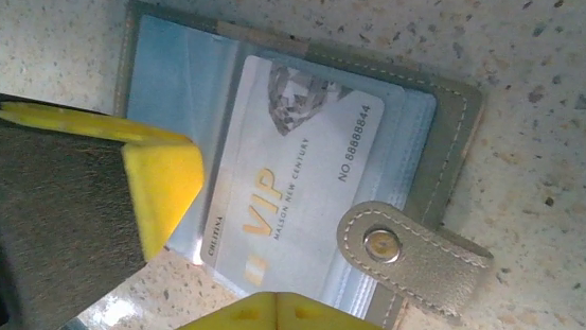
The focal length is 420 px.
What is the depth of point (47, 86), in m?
0.259
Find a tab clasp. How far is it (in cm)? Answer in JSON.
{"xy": [420, 258], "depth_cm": 10.9}
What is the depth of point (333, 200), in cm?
13.5
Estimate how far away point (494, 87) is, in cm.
11.1
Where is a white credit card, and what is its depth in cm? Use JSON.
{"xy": [298, 178], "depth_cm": 14.1}
